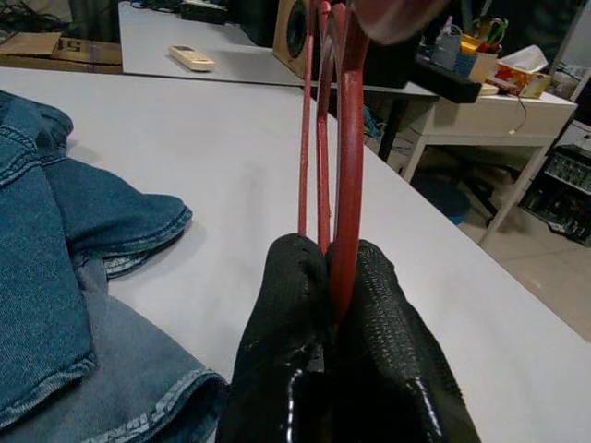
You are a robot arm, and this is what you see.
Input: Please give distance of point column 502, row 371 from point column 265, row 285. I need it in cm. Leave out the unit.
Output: 25.7
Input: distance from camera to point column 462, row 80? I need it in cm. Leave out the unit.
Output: 85.2
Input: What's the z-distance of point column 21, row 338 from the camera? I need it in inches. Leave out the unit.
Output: 6.8
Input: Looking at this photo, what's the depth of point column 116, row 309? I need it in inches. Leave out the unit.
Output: 8.8
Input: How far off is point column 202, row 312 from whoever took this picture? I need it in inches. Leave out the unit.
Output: 9.9
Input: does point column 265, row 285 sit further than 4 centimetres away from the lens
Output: Yes
